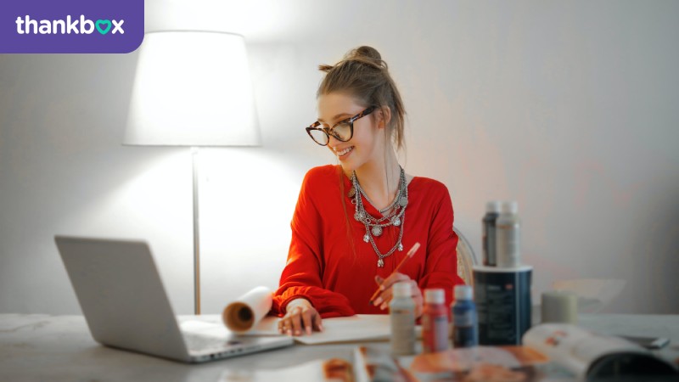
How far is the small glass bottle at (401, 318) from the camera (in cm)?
126.9
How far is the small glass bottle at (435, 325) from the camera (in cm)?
123.0
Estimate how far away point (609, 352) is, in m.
1.049
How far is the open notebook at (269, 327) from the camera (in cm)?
151.1
